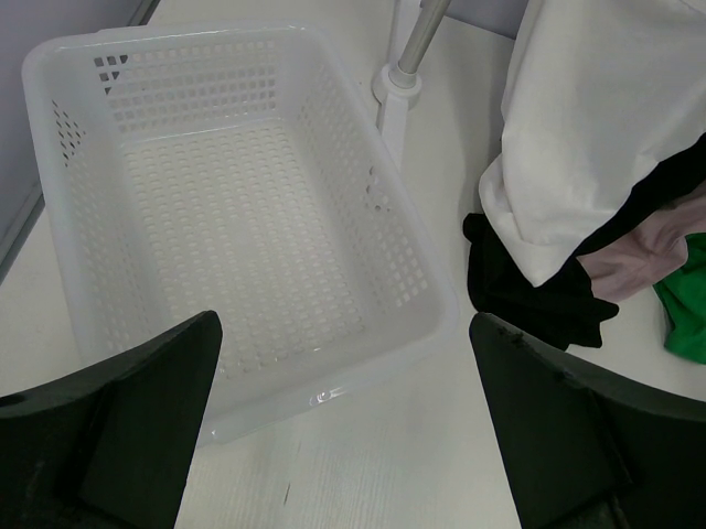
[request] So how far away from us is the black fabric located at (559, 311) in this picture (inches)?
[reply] Depth: 17.3 in.
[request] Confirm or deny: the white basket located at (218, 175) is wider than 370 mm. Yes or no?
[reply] No.
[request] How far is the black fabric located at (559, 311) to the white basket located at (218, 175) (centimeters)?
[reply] roughly 38.0 cm
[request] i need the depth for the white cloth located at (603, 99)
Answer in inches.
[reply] About 16.3 in.
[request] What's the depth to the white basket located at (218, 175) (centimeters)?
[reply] It's about 44.8 cm away.
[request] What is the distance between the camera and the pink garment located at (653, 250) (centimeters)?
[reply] I'd say 51.1 cm.
